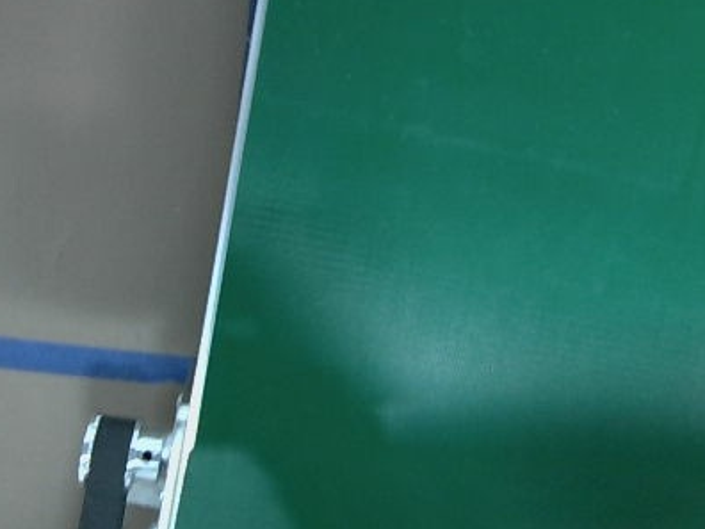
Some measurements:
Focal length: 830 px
Operator: Depth estimate for the spot at pixel (488, 179), please. In centimeters, please. Reply in plain English.
Robot: From the lens, the spot at pixel (488, 179) is about 20.9 cm away.
Operator: How much distance lies between the spot at pixel (549, 455) and the spot at pixel (629, 382), point to point? In centimeters, please. Reply in plain English.
Robot: The vector from the spot at pixel (549, 455) to the spot at pixel (629, 382) has a length of 2.9 cm.
Operator: The spot at pixel (549, 455) is less than 10 cm from camera, true?
Robot: nope
Operator: Guess how far the spot at pixel (591, 205) is from the lens. In centimeters, please. Reply in plain English.
Robot: The distance from the camera to the spot at pixel (591, 205) is 21.3 cm.
Operator: Can you tell how far the spot at pixel (212, 455) is from the camera? In centimeters, please. Reply in plain English.
Robot: Relative to the camera, the spot at pixel (212, 455) sits at a depth of 20.3 cm.
